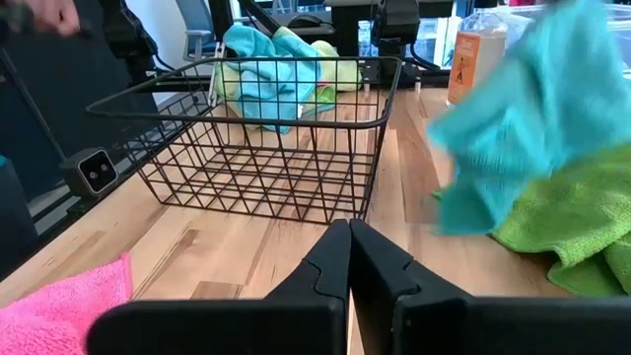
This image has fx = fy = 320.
### Which side should I shove the blue towel at x=544, y=113 from, left or right, so it slides out of the frame across the closer side edge?
Left

### Would tapping the blue towel at x=544, y=113 from the right move it closer to the middle of the image?
Yes

